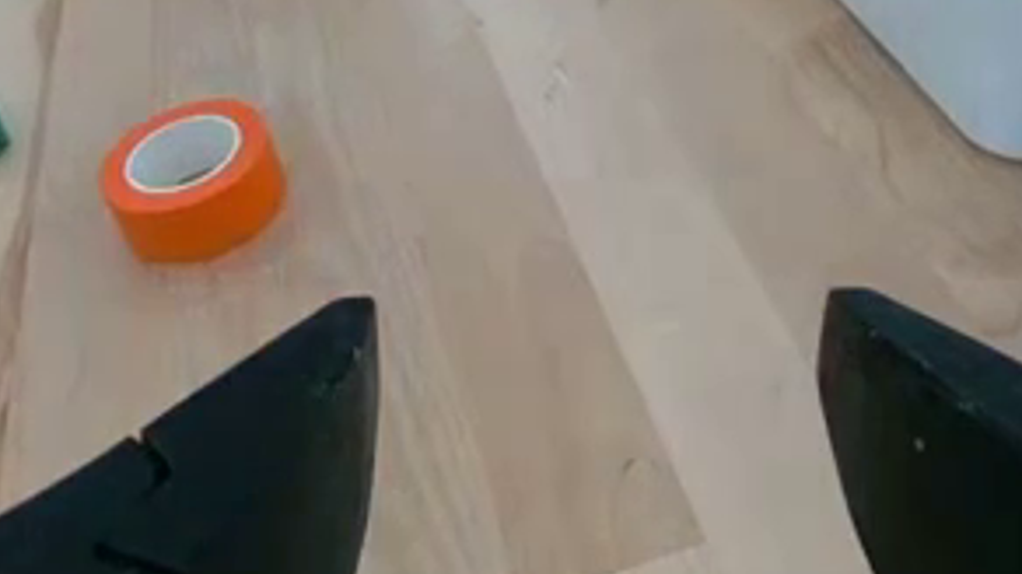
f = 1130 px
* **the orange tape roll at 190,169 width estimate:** 58mm.
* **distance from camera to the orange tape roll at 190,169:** 408mm.
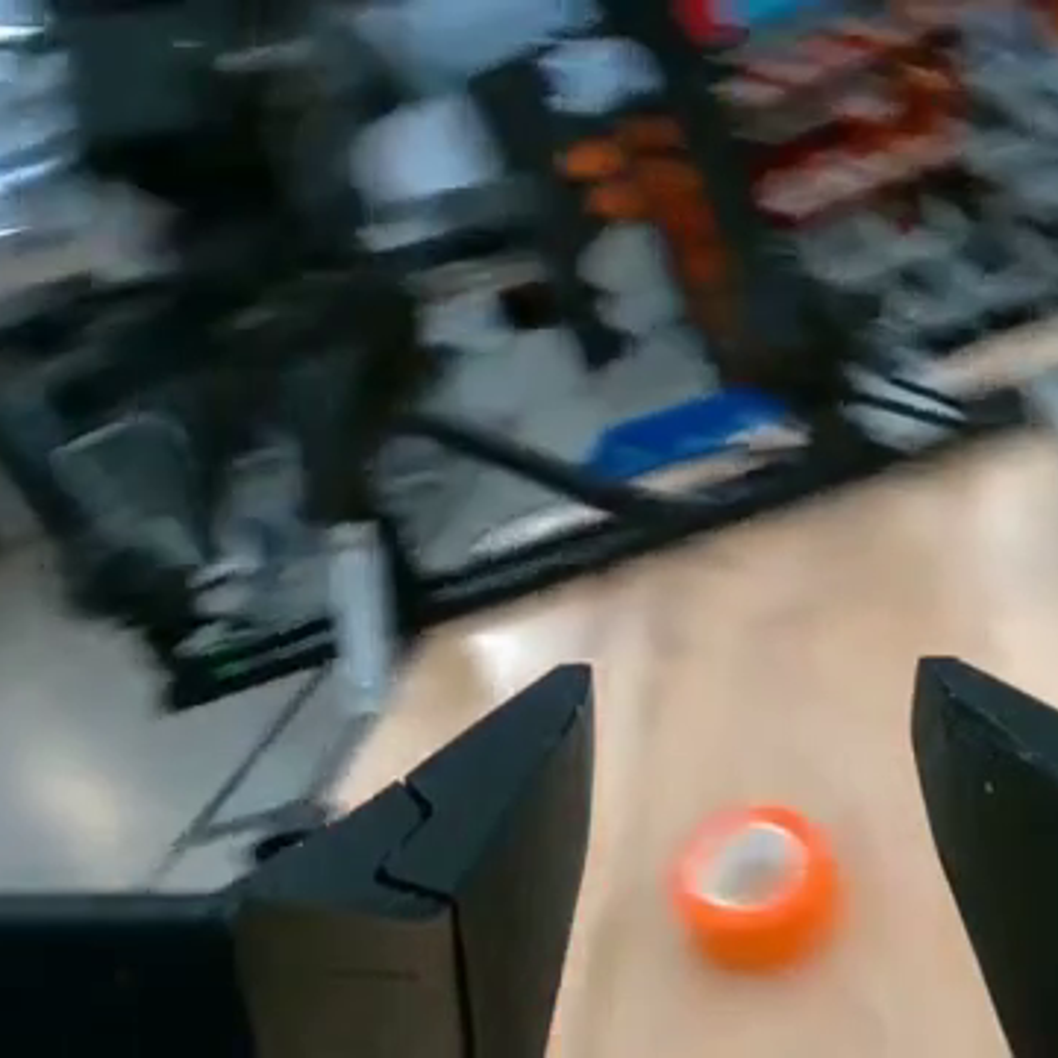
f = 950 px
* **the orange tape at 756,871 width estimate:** 62mm.
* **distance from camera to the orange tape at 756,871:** 383mm.
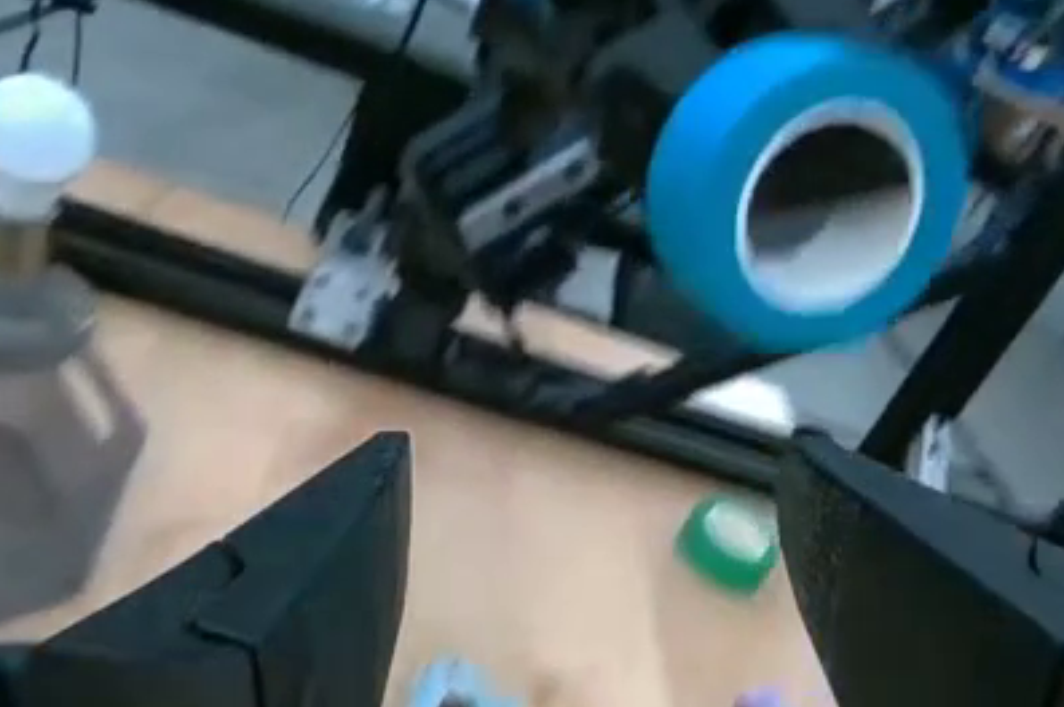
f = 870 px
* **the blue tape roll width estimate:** 65mm.
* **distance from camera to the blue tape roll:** 162mm.
